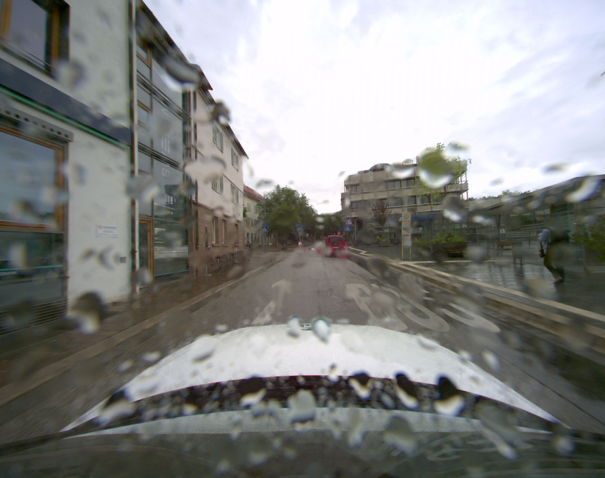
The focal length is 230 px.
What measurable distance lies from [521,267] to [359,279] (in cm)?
711

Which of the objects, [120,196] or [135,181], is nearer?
[120,196]

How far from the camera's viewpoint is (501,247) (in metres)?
13.3

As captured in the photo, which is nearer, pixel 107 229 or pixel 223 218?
pixel 107 229

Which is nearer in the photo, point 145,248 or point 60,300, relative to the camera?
point 60,300

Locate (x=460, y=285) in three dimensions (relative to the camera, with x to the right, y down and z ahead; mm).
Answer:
(4339, 1333, 6401)

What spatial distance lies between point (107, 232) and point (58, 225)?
3.19 ft

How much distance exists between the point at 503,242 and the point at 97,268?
1842 centimetres

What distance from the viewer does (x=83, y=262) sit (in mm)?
5023

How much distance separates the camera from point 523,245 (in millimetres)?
9523

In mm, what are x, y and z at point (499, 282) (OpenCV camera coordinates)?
(5486, 1251, 6436)

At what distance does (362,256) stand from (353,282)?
1114 cm

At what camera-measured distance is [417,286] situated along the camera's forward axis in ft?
23.7

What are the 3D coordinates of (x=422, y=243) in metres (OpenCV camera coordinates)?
(7.97, 0.38, 15.59)

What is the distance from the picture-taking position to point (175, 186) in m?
9.33

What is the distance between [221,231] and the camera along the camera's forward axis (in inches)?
515

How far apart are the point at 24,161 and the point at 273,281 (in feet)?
21.6

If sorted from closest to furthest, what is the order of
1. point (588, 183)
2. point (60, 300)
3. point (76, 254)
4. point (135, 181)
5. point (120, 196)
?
point (60, 300) → point (76, 254) → point (120, 196) → point (135, 181) → point (588, 183)

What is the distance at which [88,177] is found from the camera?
5177 millimetres

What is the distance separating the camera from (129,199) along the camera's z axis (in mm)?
6179

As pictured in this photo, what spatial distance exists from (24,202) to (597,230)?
12.8 meters

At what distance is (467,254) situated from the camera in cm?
1409

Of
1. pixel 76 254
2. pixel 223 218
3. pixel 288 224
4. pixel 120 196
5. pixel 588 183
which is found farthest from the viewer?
pixel 288 224
